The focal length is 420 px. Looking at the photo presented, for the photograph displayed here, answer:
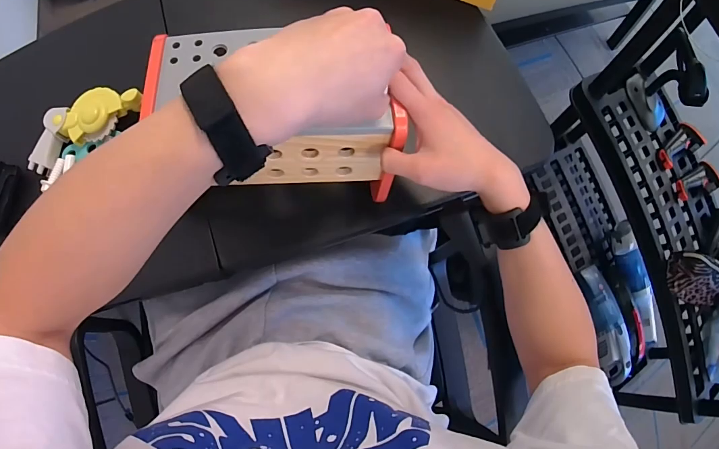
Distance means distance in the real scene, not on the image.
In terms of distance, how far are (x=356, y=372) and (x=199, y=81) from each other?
0.34 meters

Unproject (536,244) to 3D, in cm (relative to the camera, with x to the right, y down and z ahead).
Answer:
(16.6, 2.1, 36.2)

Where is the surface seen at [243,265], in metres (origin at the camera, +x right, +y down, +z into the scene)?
(-0.143, 0.052, 0.502)

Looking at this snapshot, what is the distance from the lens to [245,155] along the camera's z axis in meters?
0.22

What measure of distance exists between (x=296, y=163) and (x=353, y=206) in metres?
0.13

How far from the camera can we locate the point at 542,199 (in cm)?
36.7

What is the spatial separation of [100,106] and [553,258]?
1.851 ft

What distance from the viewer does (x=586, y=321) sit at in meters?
0.37

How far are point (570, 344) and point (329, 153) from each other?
31.4 cm

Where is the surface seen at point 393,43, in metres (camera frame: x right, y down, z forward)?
(0.025, -0.113, 0.246)

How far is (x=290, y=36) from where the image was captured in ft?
0.73

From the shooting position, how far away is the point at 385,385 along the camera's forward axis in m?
0.44

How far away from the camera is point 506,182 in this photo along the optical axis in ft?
1.15

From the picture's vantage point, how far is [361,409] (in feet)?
1.06

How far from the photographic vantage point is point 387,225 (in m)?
0.54

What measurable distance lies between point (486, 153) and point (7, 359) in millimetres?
385

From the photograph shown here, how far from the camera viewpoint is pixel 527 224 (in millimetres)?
359

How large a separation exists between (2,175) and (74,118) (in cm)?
15.5
